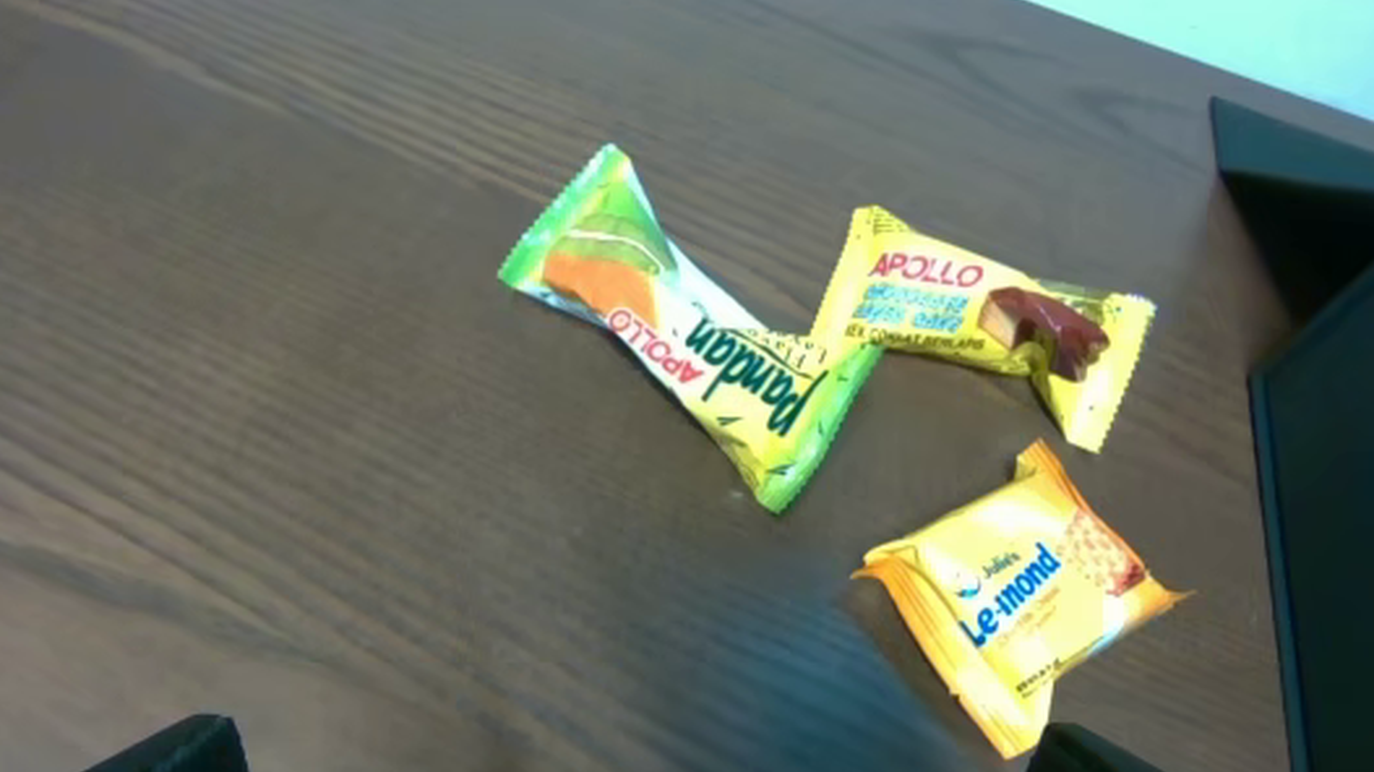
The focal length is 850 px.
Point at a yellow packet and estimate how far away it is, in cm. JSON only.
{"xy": [1020, 582], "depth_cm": 21.9}
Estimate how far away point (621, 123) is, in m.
0.359
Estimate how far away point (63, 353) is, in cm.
24.4
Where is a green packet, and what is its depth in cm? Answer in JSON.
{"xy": [765, 384], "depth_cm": 24.0}
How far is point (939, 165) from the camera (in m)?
0.380
